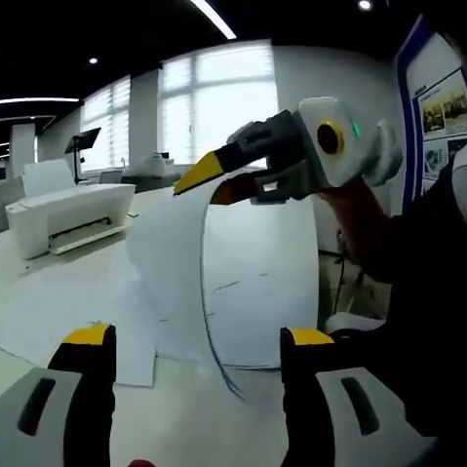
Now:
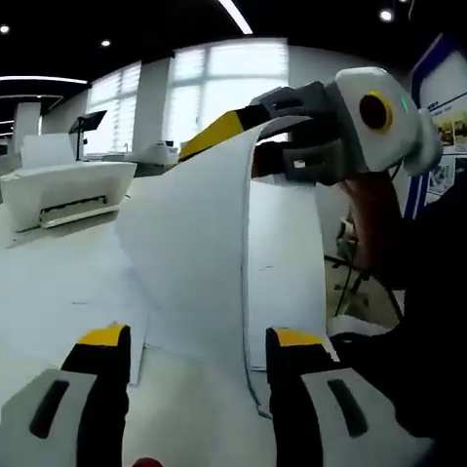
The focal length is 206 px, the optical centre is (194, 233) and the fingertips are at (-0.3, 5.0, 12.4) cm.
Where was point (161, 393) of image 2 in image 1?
[172, 397]
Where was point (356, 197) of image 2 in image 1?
[332, 204]
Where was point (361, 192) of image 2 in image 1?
[335, 200]
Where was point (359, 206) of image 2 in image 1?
[337, 211]
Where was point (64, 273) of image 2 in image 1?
[80, 296]
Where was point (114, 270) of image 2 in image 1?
[124, 288]
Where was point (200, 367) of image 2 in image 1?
[204, 369]
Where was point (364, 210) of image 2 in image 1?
[342, 214]
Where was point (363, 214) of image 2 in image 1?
[342, 218]
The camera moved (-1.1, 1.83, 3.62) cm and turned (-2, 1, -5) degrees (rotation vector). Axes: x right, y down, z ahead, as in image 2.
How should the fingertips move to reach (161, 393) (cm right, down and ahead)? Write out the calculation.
Same point in image 1: (172, 397)
Lens distortion: too large to triangulate
Depth by eye ≈ 13.5 cm
Right of the camera ≈ -2.8 cm
Down from the camera ≈ 13.7 cm
Offset = (right, down, depth) - fingertips = (-2.8, 13.7, 13.5) - (-0.3, 5.0, 12.4) = (-2.5, 8.7, 1.1) cm
Would closing now pinch that exact spot? no
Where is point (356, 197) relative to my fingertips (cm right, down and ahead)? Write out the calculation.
Same point in image 1: (332, 204)
Lens distortion: too large to triangulate
Depth by eye ≈ 17.2 cm
Right of the camera ≈ 17.9 cm
Down from the camera ≈ -4.0 cm
Offset = (right, down, depth) - fingertips = (17.9, -4.0, 17.2) - (-0.3, 5.0, 12.4) = (18.2, -9.0, 4.8) cm
Would closing now pinch that exact spot? no
